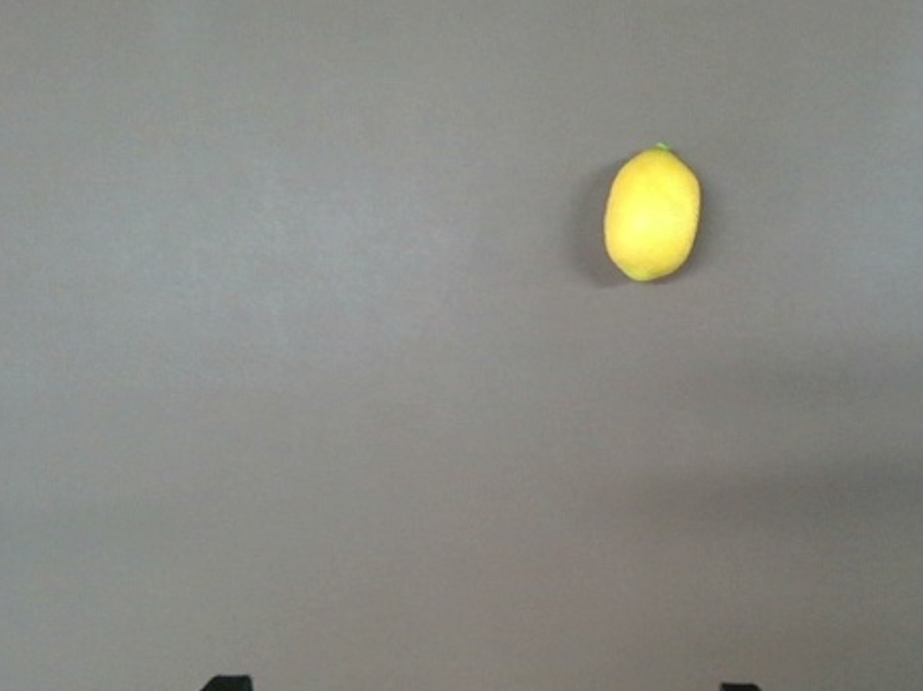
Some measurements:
If you stood behind the camera looking the way it points, which hand would be on the side of the lemon: right or left?
right
After a quarter turn to the right, which edge would the lemon be closer to, the bottom or top?
bottom
